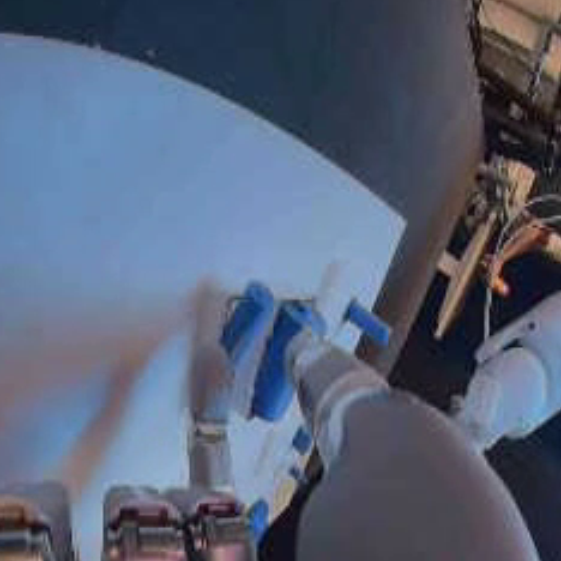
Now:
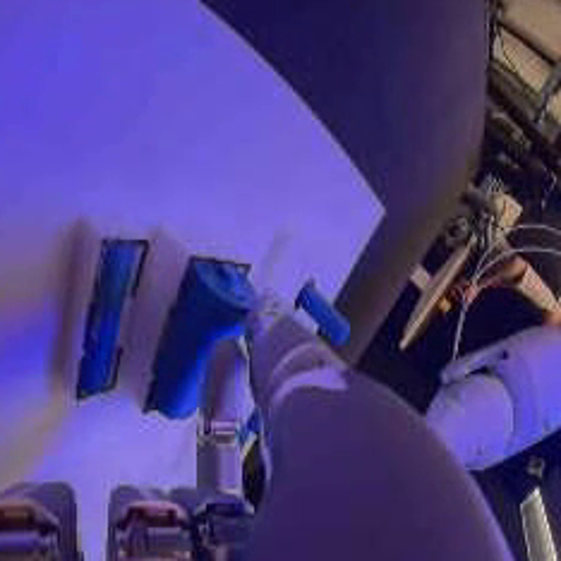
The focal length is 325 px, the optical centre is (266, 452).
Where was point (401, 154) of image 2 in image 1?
[412, 170]
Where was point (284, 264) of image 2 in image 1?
[338, 288]
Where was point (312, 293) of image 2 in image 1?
[357, 307]
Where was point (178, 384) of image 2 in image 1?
[271, 393]
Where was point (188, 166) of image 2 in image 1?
[264, 235]
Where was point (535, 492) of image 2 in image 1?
out of view
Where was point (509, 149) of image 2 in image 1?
[509, 128]
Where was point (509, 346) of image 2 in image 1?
[534, 317]
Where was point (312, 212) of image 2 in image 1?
[349, 242]
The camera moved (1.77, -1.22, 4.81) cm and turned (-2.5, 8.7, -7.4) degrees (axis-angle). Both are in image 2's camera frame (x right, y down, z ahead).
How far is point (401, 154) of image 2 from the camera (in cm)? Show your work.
Same point in image 1: (412, 170)
Lens distortion: too large to triangulate
Estimated depth ≈ 22.1 cm
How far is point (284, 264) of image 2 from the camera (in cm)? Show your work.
Same point in image 1: (338, 288)
Lens distortion: too large to triangulate
Estimated depth ≈ 19.7 cm
